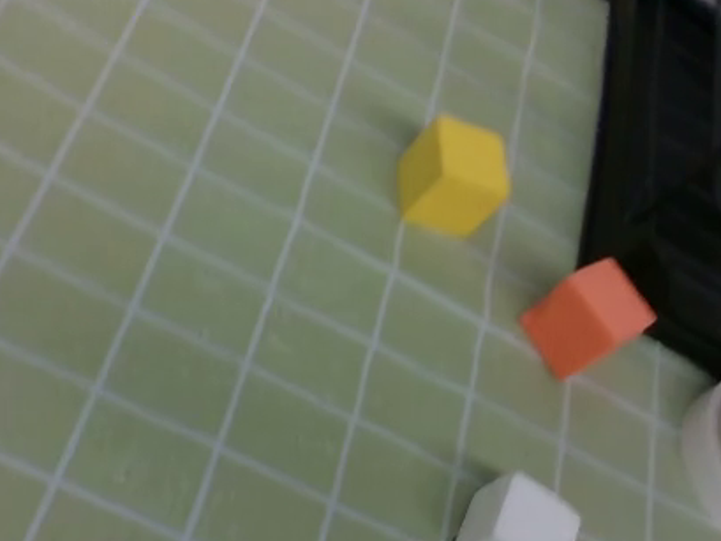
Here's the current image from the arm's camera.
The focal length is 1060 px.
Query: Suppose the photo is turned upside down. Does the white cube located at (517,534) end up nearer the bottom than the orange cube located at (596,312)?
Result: no
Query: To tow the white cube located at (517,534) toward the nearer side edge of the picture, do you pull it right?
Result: yes
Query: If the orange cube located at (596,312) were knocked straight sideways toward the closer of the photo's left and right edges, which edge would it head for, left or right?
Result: right
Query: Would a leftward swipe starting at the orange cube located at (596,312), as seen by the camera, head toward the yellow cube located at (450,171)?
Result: yes
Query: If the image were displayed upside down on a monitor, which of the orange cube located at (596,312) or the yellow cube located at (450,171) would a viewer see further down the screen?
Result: the yellow cube
